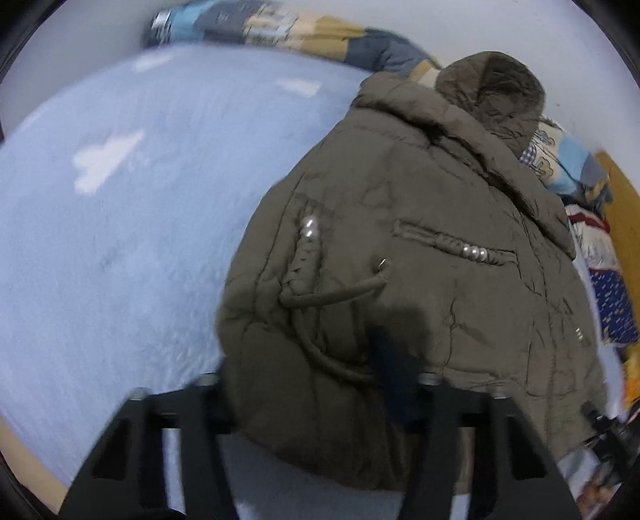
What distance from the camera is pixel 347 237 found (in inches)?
5.26

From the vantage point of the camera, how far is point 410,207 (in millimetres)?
156

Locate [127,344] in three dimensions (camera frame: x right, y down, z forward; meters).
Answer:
(-0.104, 0.042, 0.099)

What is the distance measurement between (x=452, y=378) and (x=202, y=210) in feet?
0.614

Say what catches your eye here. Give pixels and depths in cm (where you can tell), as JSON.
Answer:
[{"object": "blue sheet", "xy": [121, 239], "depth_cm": 12.4}, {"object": "hood", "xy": [491, 88]}, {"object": "padded jacket", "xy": [400, 239], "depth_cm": 14.1}, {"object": "rolled blanket", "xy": [280, 31]}]

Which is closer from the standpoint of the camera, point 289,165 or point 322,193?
point 322,193

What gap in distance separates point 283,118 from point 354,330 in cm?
23.3

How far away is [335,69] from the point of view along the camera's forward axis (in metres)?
0.415

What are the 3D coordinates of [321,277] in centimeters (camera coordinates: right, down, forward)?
(0.1, 0.5, 11.9)

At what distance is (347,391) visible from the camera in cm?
9.9

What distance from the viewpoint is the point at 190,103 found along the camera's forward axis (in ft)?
0.710

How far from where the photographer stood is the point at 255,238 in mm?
125

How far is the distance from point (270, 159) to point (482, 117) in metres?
0.564

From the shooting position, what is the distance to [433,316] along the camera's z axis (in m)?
0.125

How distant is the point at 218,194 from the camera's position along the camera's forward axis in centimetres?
16.0

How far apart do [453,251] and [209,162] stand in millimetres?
197

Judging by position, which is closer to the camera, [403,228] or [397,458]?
[397,458]

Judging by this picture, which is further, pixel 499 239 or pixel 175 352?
pixel 499 239
